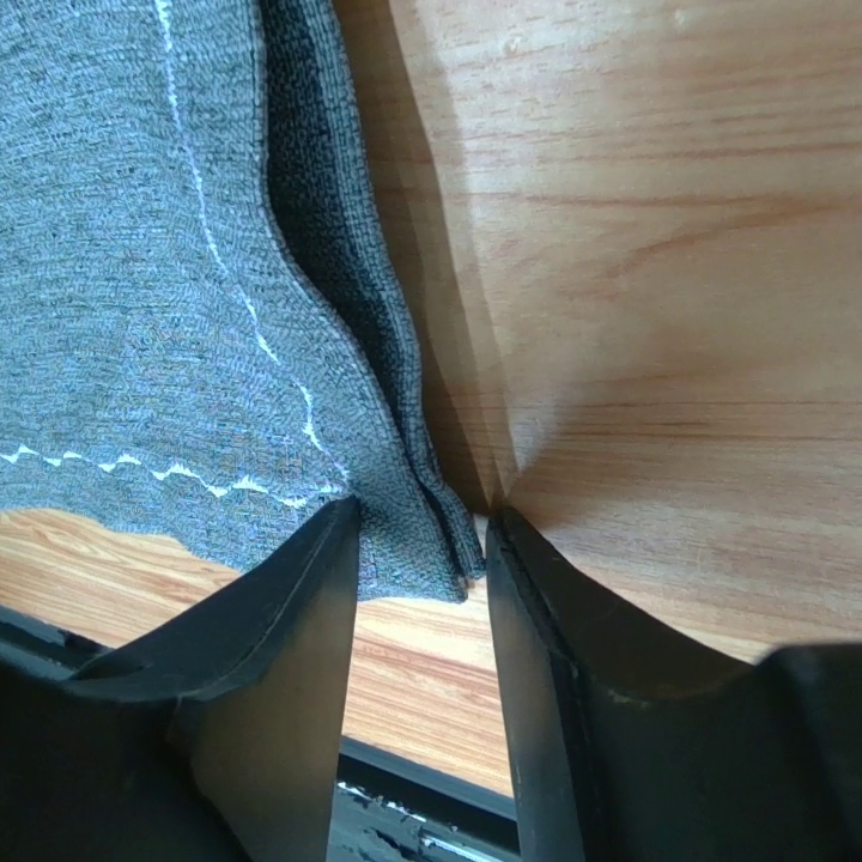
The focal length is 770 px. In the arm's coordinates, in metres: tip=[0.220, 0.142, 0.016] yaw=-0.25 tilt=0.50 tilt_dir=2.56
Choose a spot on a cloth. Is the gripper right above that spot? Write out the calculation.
Cloth: at (22, 195)
Where the gripper would land: (426, 517)
Offset right in the image ≈ -0.089 m
Offset up in the image ≈ 0.047 m
Image right, in the arm's axes = (cos(yaw), sin(yaw)) = (cos(-0.25), sin(-0.25)) = (0.969, -0.247)
Image up, in the arm's axes = (-sin(yaw), cos(yaw)) = (0.247, 0.969)
Move = offset right · image right + offset up · image up = -0.089 · (0.969, -0.247) + 0.047 · (0.247, 0.969) = (-0.075, 0.068) m
New position = tip + move = (0.220, 0.142) + (-0.075, 0.068) = (0.145, 0.210) m
Length of the move = √((-0.075)² + 0.068²) = 0.101 m
Lined up (within 0.02 m)? 0.101 ≥ 0.02, so no
